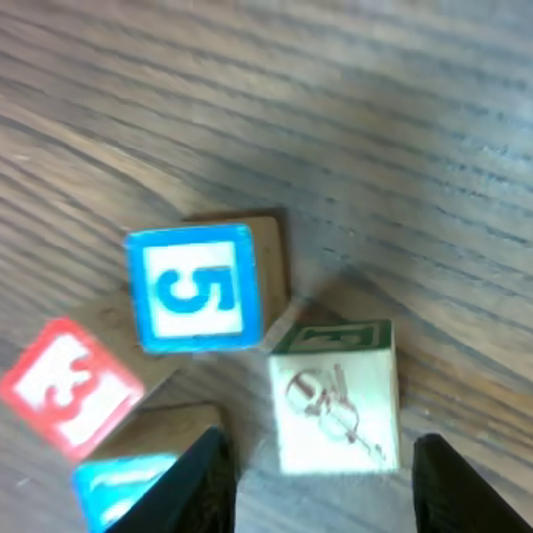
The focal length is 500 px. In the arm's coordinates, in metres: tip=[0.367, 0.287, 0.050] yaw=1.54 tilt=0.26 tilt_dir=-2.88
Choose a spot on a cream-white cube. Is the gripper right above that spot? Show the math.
Cream-white cube: at (331, 361)
Where the gripper would land: (343, 402)
Gap right in the picture: about -0.002 m
Gap up in the picture: about 0.010 m
Picture right, in the arm's axes = (cos(yaw), sin(yaw)) = (cos(1.54), sin(1.54)) = (0.031, 1.000)
Picture up, in the arm's axes = (-sin(yaw), cos(yaw)) = (-1.000, 0.031)
Move = gap right * picture right + gap up * picture up = -0.002 * (0.031, 1.000) + 0.010 * (-1.000, 0.031) = (-0.010, -0.002) m
Target = tip + move = (0.367, 0.287) + (-0.010, -0.002) = (0.357, 0.285) m
Distance to move = sqrt((-0.010)^2 + (-0.002)^2) = 0.010 m
Lined up (within 0.02 m)? 0.010 < 0.02, so yes
